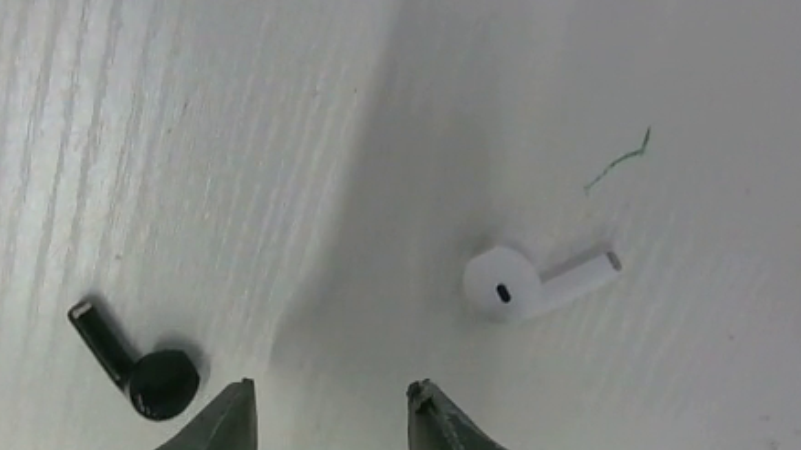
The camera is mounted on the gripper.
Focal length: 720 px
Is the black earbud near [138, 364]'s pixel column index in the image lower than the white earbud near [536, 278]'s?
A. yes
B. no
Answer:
A
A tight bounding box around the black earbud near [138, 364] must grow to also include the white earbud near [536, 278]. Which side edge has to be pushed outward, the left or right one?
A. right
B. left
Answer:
A
